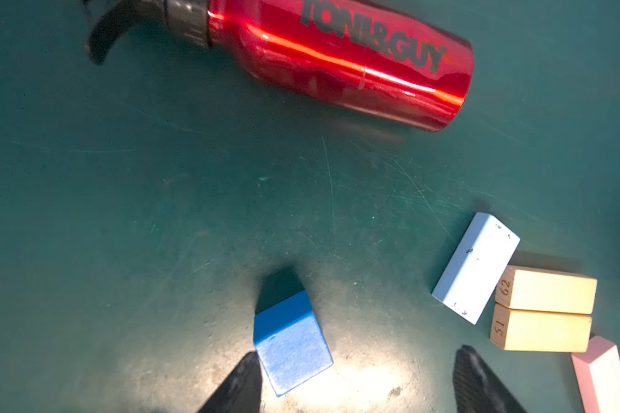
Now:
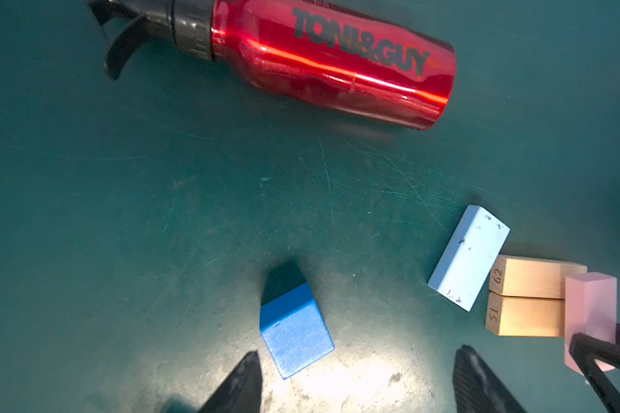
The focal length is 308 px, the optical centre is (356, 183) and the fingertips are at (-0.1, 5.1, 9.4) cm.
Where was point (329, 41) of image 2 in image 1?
[338, 32]
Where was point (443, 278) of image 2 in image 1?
[449, 289]
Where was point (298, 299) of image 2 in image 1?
[296, 310]
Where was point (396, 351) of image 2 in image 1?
[397, 364]
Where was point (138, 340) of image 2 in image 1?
[120, 349]
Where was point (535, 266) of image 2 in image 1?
[544, 278]
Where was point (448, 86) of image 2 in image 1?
[464, 85]
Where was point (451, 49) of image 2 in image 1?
[469, 46]
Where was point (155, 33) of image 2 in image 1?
[146, 14]
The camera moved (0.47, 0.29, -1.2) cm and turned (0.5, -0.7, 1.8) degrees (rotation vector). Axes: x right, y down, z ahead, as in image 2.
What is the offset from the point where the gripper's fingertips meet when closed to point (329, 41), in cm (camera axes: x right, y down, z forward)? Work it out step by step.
Same point in image 1: (338, 32)
Lens distortion: small
Without the rotation = (338, 32) rotated by (-0.5, 0.7, -1.8) degrees = (337, 36)
Shift in x = 337 - 329 = 8 px, too small to triangulate
Depth by eye: about 14.0 cm
Right of the camera: about -1.3 cm
Down from the camera: about -6.0 cm
From the fingertips = (right, down, depth) - fingertips = (-1.3, -6.0, 14.0) - (-0.1, 5.1, 9.4) = (-1.2, -11.1, 4.6) cm
Between the fingers? no
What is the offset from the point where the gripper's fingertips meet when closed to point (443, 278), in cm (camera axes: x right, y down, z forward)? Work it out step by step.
Same point in image 1: (449, 289)
Lens distortion: small
Without the rotation = (449, 289) rotated by (-0.5, 0.7, -1.8) degrees = (457, 289)
Shift in x = 457 - 443 = 14 px
Pixels from centre = 457 - 356 = 101 px
Depth = (focal length * move right - pixels from centre * move ahead) / shift = (308 * 0.47 - 101 * (-1.2)) / 14 = (144.76 - (-121.2)) / 14 = 265.96 / 14 = 19.0 cm
Right of the camera: about 5.4 cm
Down from the camera: about 5.5 cm
From the fingertips = (right, down, depth) - fingertips = (5.4, 5.5, 19.0) - (-0.1, 5.1, 9.4) = (5.5, 0.4, 9.6) cm
Between the fingers? no
